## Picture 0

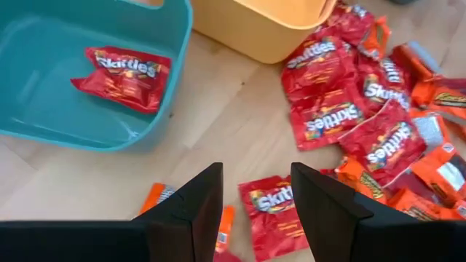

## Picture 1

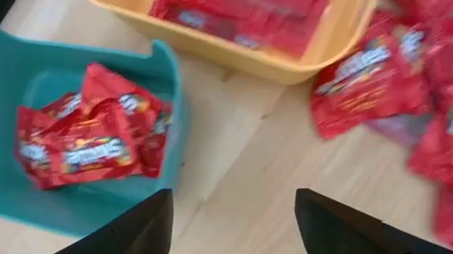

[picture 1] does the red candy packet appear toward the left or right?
Right
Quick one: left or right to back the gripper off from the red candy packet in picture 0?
Right
